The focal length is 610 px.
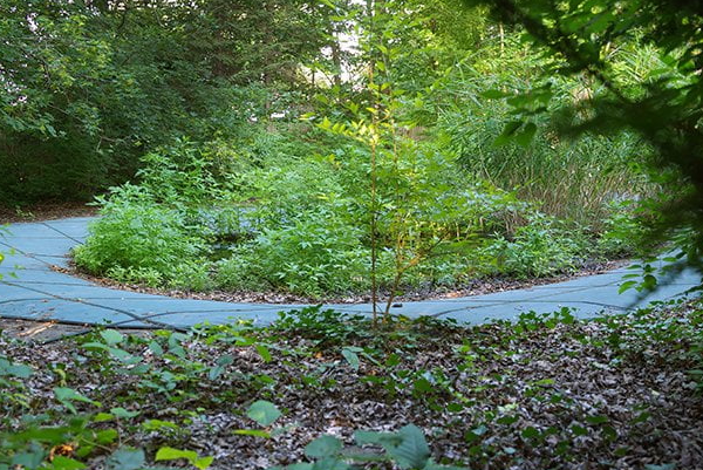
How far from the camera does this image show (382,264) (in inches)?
175

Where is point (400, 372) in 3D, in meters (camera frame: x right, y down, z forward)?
(0.19, 0.56, 2.46)

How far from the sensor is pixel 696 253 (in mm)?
1426

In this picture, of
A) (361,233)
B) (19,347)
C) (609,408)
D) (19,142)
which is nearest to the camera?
(609,408)

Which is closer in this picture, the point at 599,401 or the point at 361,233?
the point at 599,401

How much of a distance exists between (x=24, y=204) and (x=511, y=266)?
8263 mm

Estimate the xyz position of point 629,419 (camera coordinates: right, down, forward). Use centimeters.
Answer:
(86, 57, 194)

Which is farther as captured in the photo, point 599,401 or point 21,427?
point 599,401

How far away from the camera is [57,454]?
5.32ft

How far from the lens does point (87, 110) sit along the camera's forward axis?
8.88 m

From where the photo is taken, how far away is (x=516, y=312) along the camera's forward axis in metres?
3.76

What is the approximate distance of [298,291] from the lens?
4807 millimetres

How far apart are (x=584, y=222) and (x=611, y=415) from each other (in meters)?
4.99

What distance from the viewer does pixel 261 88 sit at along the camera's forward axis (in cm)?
1311

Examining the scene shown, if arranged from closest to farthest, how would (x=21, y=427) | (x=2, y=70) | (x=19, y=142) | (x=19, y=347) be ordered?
(x=21, y=427) < (x=19, y=347) < (x=2, y=70) < (x=19, y=142)

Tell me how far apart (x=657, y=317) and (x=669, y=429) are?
160 cm

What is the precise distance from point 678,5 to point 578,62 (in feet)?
0.72

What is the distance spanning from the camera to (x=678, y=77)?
1.74 metres

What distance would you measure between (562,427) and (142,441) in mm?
1297

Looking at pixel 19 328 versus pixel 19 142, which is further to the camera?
pixel 19 142

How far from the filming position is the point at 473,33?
12.1 meters

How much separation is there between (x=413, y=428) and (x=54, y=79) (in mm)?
8396

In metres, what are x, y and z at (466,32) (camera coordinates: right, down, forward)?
(2.15, -3.81, 11.81)
